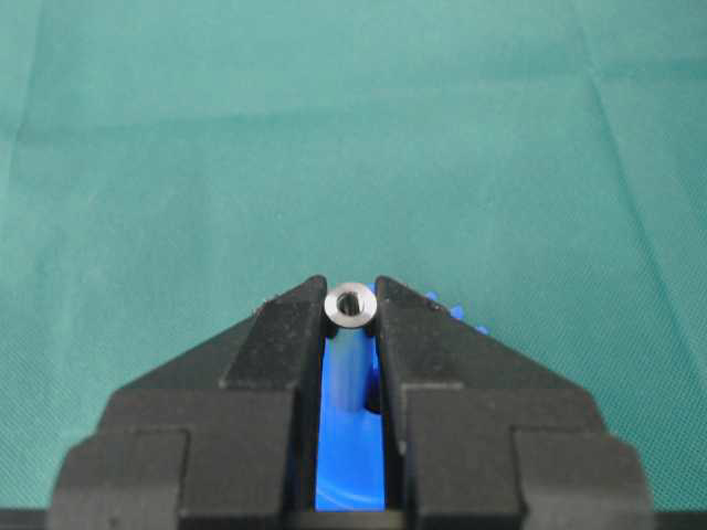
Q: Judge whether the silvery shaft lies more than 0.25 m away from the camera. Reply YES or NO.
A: NO.
